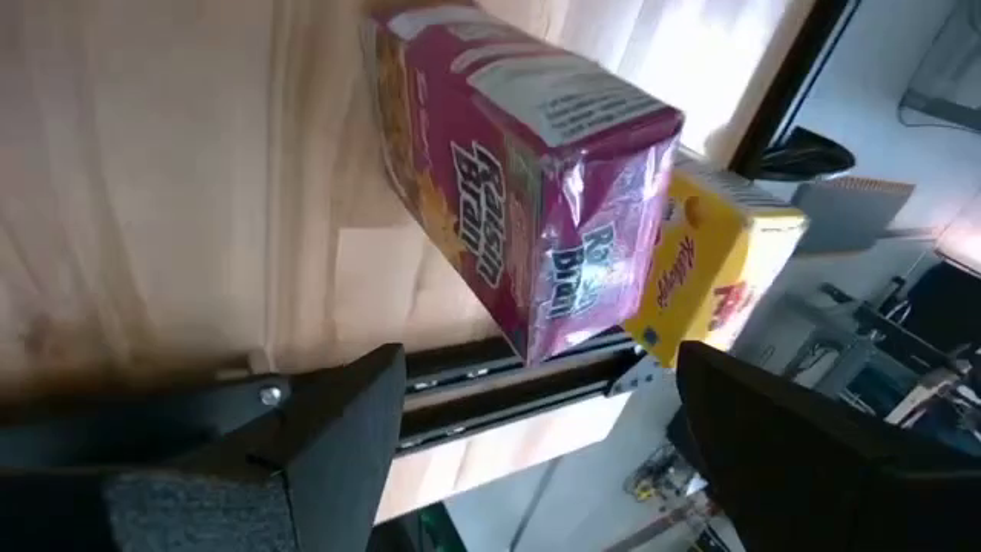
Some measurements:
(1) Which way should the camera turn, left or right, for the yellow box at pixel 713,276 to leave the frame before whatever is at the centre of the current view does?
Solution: left
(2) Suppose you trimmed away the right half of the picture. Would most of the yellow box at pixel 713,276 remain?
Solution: no
